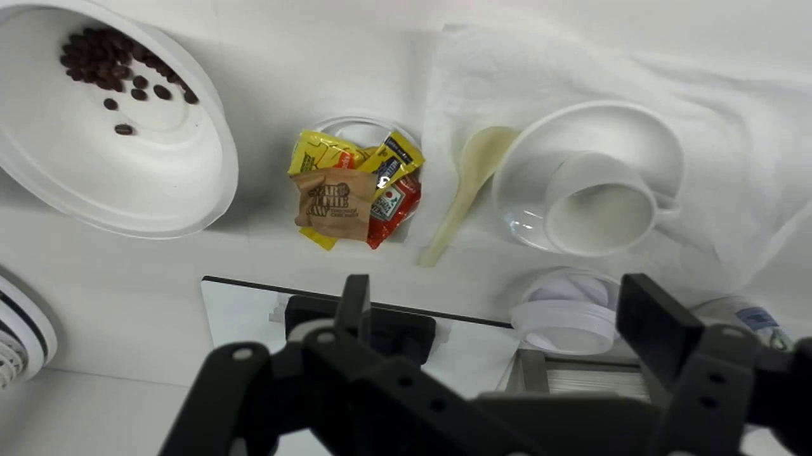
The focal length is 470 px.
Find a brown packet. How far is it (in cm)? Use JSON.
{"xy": [337, 189], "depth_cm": 29.4}
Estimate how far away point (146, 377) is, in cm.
53.5
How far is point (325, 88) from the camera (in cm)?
28.4
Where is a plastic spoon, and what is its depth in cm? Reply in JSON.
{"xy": [489, 143], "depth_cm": 29.6}
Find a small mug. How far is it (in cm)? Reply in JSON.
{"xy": [582, 209], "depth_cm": 28.5}
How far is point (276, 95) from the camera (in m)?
0.289
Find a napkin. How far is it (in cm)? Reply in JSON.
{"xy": [509, 75], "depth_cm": 26.8}
